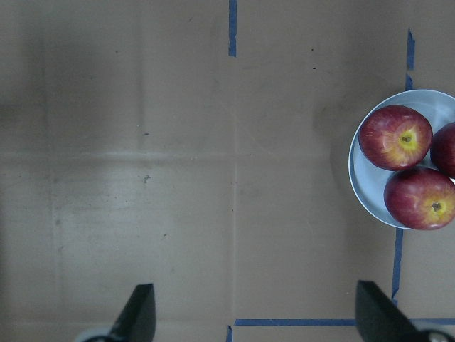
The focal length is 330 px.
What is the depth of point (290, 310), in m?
0.471
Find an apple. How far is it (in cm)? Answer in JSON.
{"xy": [395, 135], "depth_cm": 37.6}
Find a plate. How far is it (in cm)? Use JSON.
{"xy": [435, 105], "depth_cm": 43.3}
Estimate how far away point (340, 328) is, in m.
0.475
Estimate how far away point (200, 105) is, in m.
0.439
